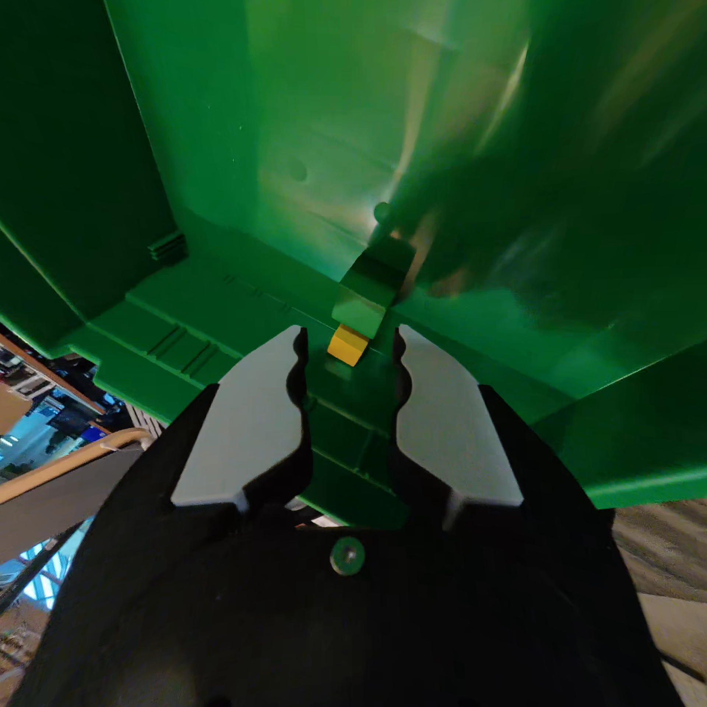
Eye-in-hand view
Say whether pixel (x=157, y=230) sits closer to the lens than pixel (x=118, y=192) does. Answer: no
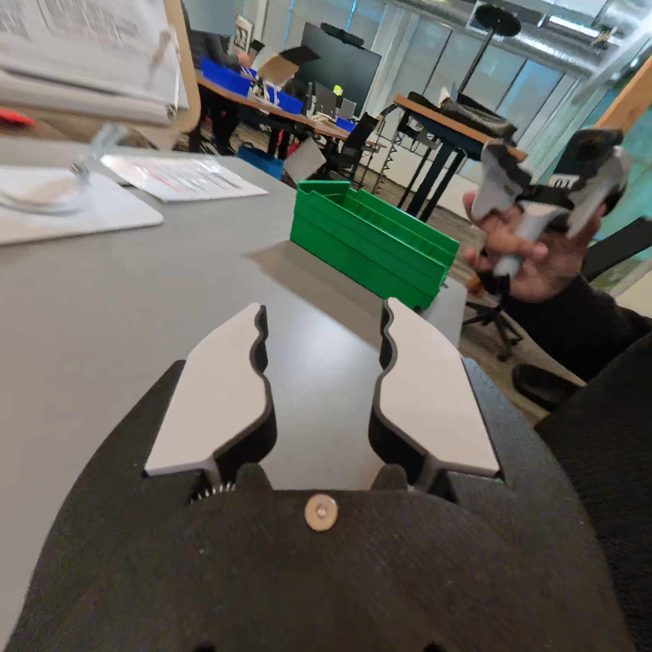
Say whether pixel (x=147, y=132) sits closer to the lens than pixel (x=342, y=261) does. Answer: no
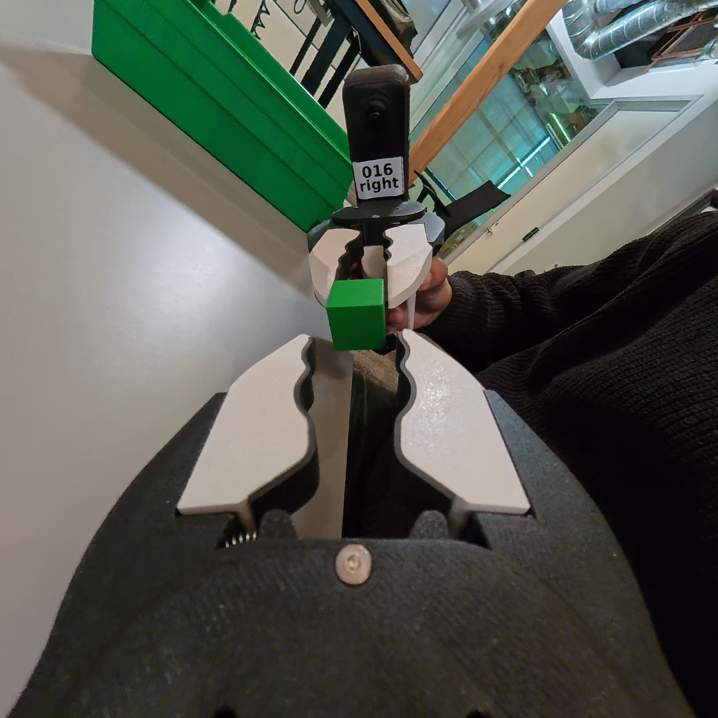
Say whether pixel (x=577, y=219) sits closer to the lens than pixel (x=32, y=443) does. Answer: no
